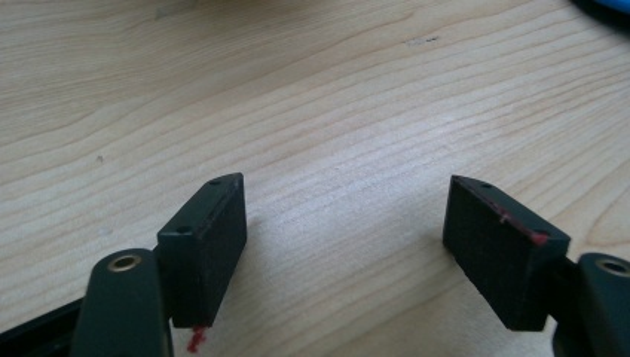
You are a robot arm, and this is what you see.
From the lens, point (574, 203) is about 0.112m away.
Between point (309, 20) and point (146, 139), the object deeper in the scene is point (309, 20).
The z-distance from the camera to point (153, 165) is 0.117m.
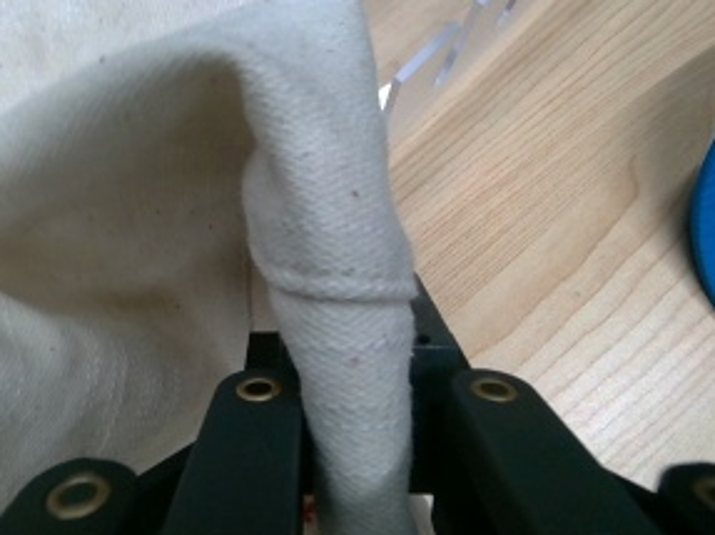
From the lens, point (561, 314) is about 0.220m away.
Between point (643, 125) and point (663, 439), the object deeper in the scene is point (643, 125).
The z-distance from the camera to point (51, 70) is 0.212m.
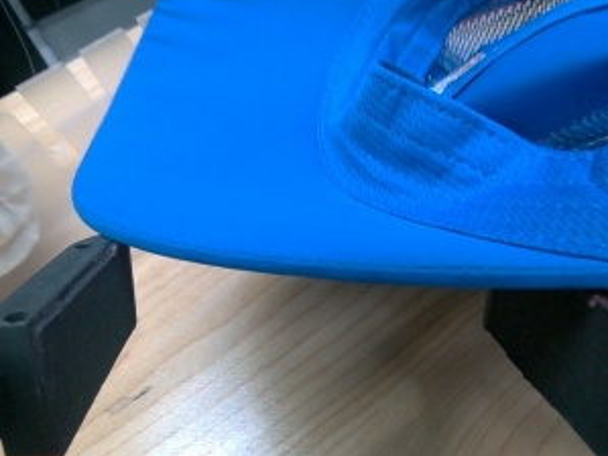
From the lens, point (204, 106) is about 0.115m away.
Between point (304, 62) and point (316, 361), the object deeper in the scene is point (316, 361).
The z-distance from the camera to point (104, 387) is 0.171m.
